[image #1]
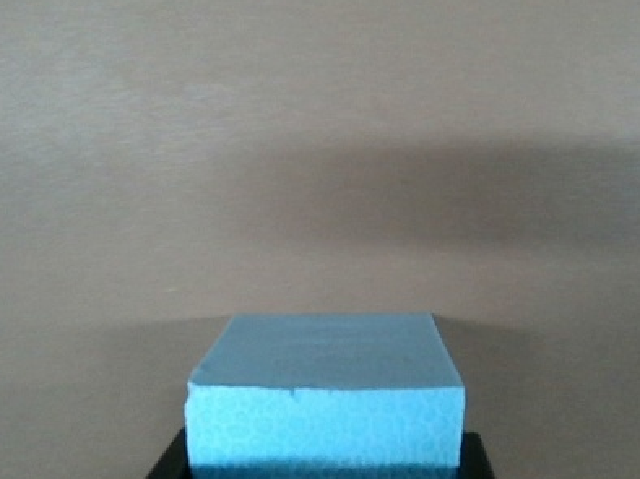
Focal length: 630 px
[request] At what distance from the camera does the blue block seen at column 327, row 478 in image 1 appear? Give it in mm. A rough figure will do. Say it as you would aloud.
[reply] One hundred thirty-one millimetres.
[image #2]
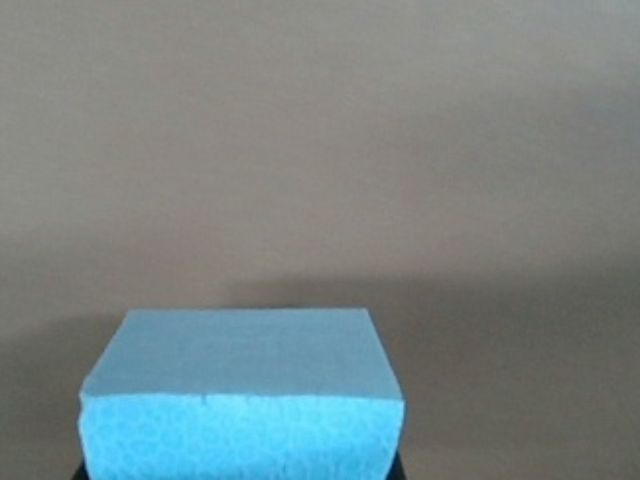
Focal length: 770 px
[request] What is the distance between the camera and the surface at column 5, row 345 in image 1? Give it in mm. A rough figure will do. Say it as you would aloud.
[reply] One hundred eighty-five millimetres.
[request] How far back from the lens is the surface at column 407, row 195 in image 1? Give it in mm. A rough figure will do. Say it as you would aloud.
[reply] One hundred seventy-five millimetres.
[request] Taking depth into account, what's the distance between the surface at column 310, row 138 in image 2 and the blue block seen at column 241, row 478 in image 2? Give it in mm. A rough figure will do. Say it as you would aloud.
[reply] One hundred ten millimetres.
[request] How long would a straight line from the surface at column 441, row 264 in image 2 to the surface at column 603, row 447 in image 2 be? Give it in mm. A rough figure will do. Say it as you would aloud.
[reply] Eighty millimetres.
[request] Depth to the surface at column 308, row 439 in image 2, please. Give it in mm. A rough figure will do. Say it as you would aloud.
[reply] One hundred thirty-six millimetres.
